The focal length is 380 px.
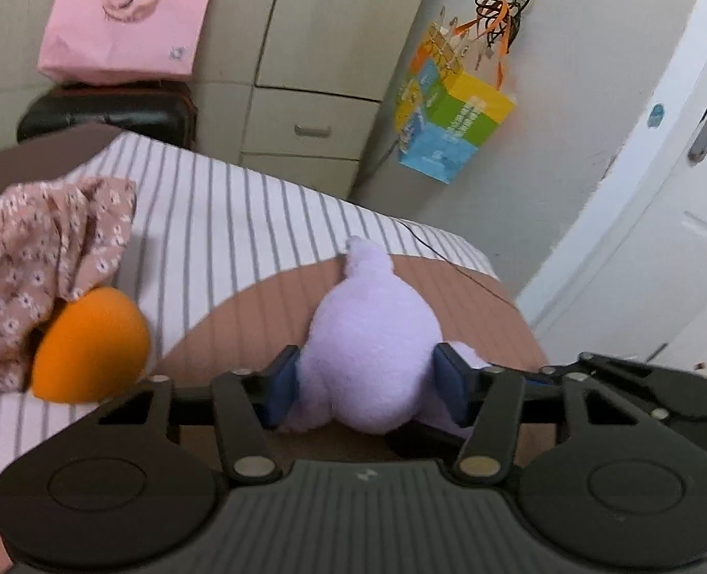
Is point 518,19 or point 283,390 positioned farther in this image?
point 518,19

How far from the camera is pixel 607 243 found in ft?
1.653

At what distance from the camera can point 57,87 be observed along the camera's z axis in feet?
1.652

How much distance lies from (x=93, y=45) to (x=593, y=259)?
92.2cm

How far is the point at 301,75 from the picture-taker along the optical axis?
2.625 feet

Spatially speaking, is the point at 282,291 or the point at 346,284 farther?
the point at 282,291

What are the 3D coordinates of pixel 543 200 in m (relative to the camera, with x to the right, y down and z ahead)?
(0.277, -0.124, 0.503)

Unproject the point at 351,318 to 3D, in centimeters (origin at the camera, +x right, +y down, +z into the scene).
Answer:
(-0.1, 1.2, 14.8)

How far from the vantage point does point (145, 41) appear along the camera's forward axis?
0.493 meters

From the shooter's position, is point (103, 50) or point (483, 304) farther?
point (103, 50)

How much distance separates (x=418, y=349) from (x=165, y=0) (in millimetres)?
708

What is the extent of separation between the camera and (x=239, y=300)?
0.602ft

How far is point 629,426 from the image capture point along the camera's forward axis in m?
0.061

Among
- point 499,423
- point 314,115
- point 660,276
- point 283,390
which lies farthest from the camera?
point 314,115

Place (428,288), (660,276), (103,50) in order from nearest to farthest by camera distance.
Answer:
(428,288), (103,50), (660,276)

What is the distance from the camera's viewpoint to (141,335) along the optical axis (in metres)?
0.127

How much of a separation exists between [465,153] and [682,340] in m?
1.113

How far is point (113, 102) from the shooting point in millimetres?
522

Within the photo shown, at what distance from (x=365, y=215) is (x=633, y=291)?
680 mm

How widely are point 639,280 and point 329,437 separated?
0.745 m

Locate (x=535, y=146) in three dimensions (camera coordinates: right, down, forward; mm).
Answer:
(275, -211, 509)

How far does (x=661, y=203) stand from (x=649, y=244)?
0.320ft

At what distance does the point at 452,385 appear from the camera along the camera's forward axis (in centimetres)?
12.3
